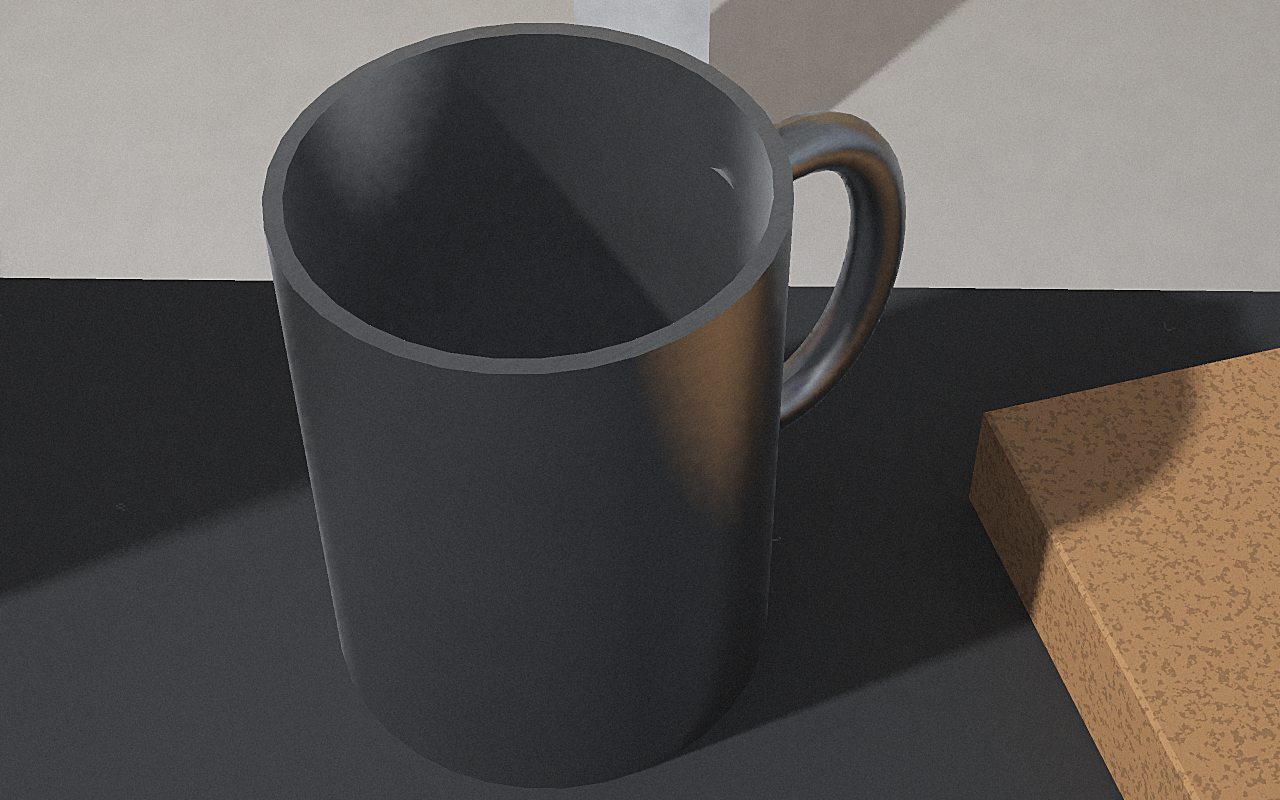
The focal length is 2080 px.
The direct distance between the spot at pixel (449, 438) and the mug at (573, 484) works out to 2.0 cm.
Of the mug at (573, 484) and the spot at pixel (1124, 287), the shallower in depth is the mug at (573, 484).
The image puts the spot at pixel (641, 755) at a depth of 35.6 cm.
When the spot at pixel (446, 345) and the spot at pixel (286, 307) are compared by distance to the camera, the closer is the spot at pixel (286, 307).
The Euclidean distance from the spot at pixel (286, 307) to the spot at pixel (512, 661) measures 6.9 cm.
